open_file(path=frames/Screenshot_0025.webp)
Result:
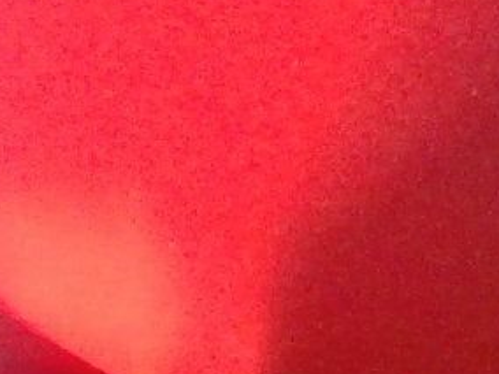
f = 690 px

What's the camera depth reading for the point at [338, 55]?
approx. 68mm

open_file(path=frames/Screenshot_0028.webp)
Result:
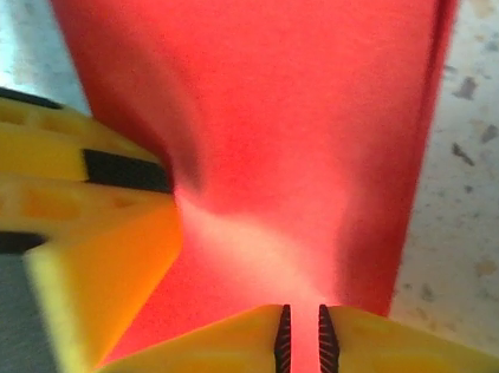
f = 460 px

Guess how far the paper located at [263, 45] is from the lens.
approx. 85mm

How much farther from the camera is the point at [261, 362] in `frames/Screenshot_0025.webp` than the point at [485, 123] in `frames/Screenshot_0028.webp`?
21mm

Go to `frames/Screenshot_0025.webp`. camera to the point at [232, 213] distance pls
approx. 80mm

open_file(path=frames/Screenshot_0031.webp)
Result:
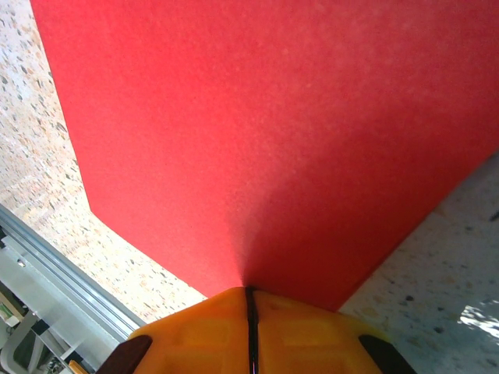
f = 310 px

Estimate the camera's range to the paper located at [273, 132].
approx. 54mm

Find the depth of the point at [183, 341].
approx. 61mm

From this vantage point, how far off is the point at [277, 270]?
approx. 77mm

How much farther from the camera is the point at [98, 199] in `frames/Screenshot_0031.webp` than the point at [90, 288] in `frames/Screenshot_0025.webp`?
21mm

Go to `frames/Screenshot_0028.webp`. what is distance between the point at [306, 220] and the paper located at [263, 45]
approx. 36mm

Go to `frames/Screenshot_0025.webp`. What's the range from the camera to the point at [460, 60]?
approx. 62mm

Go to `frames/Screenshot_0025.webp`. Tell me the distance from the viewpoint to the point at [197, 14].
approx. 76mm

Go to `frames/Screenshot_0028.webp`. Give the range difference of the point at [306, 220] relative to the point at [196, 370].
approx. 23mm

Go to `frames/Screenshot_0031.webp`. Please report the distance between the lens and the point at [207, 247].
approx. 91mm

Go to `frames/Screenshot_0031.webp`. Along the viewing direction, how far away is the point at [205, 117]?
approx. 62mm

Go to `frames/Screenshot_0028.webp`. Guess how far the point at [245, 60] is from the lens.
approx. 90mm

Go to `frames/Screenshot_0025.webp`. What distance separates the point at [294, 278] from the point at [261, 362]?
approx. 13mm

